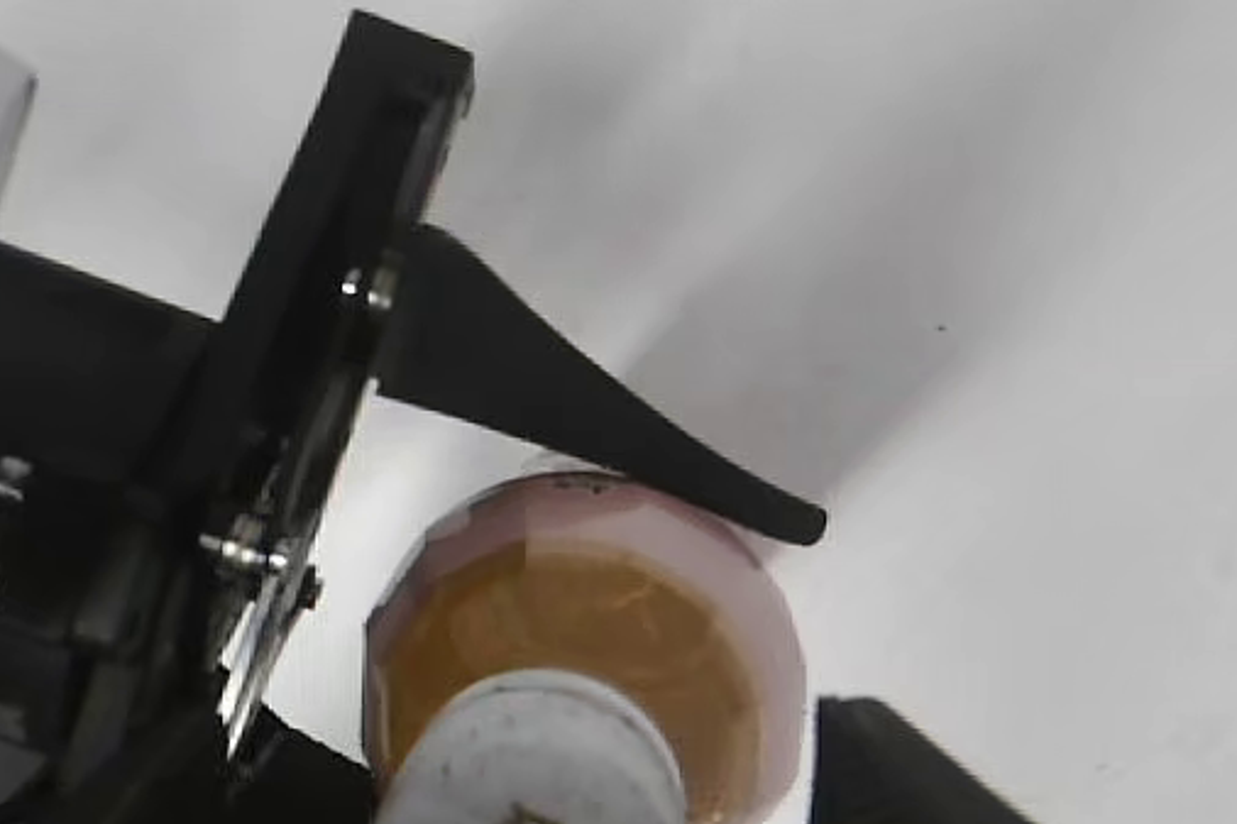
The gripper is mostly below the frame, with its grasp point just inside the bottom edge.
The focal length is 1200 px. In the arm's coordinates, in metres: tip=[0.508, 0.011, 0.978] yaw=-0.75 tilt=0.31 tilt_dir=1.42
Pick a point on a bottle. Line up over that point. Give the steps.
Bottle: pixel (568, 683)
Going straight down, the gripper lands at: (522, 793)
Error right in the picture ≈ 0.005 m
Error up in the picture ≈ 0.010 m
Picture right, in the arm's axes = (cos(yaw), sin(yaw)) = (cos(-0.75), sin(-0.75)) = (0.732, -0.682)
Picture up, in the arm's axes = (-sin(yaw), cos(yaw)) = (0.682, 0.732)
Move = error right * picture right + error up * picture up = 0.005 * (0.732, -0.682) + 0.010 * (0.682, 0.732) = (0.010, 0.004) m
Goal = tip + move = (0.508, 0.011) + (0.010, 0.004) = (0.518, 0.015) m
Distance to move = sqrt(0.010^2 + 0.004^2) = 0.011 m
Lined up to begin with (within 0.02 m)? 0.011 < 0.02, so yes
